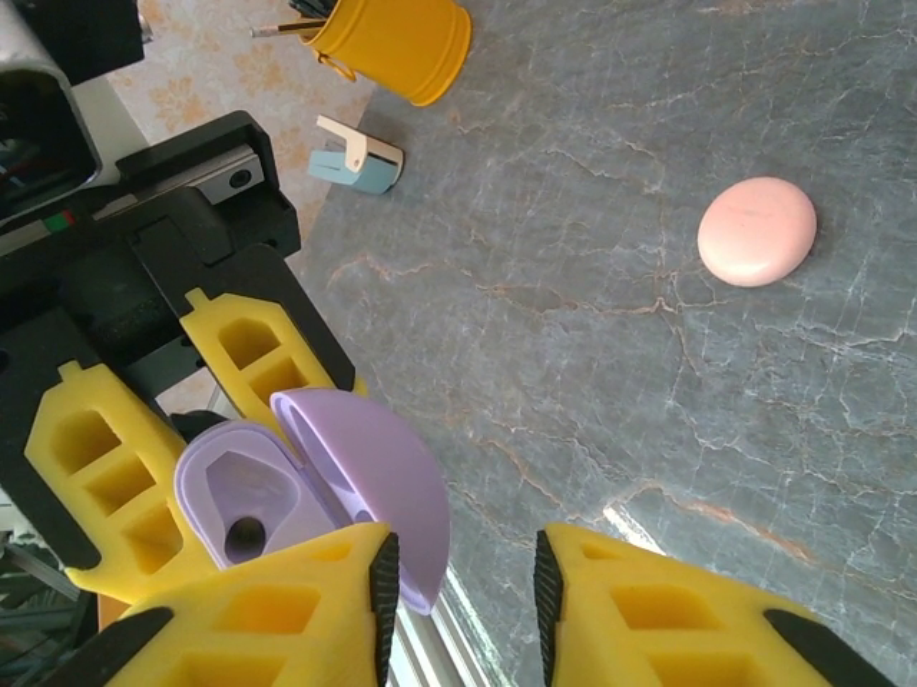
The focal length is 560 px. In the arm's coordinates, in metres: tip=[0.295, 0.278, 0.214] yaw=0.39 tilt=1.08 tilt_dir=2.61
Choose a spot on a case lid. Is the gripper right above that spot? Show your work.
Case lid: pixel (366, 488)
Where the gripper would land: (842, 536)
Offset right in the image ~ -0.008 m
Offset up in the image ~ 0.010 m
Image right, in the arm's axes = (cos(yaw), sin(yaw)) = (cos(0.39), sin(0.39)) = (0.925, 0.380)
Image up, in the arm's axes = (-sin(yaw), cos(yaw)) = (-0.380, 0.925)
Move = offset right * image right + offset up * image up = -0.008 * (0.925, 0.380) + 0.010 * (-0.380, 0.925) = (-0.011, 0.006) m
New position = tip + move = (0.295, 0.278) + (-0.011, 0.006) = (0.284, 0.284) m
Length of the move = sqrt((-0.011)**2 + 0.006**2) = 0.013 m
Lined up (within 0.02 m)? 0.013 < 0.02, so yes
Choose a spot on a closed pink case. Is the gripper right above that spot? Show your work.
Closed pink case: pixel (758, 231)
Where the gripper would land: (842, 536)
Offset right in the image ~ -0.001 m
Offset up in the image ~ 0.127 m
Image right, in the arm's axes = (cos(yaw), sin(yaw)) = (cos(0.39), sin(0.39)) = (0.925, 0.380)
Image up, in the arm's axes = (-sin(yaw), cos(yaw)) = (-0.380, 0.925)
Move = offset right * image right + offset up * image up = -0.001 * (0.925, 0.380) + 0.127 * (-0.380, 0.925) = (-0.049, 0.117) m
New position = tip + move = (0.295, 0.278) + (-0.049, 0.117) = (0.246, 0.395) m
Length of the move = sqrt((-0.049)**2 + 0.117**2) = 0.127 m
Lined up (within 0.02 m)? 0.127 >= 0.02, so no
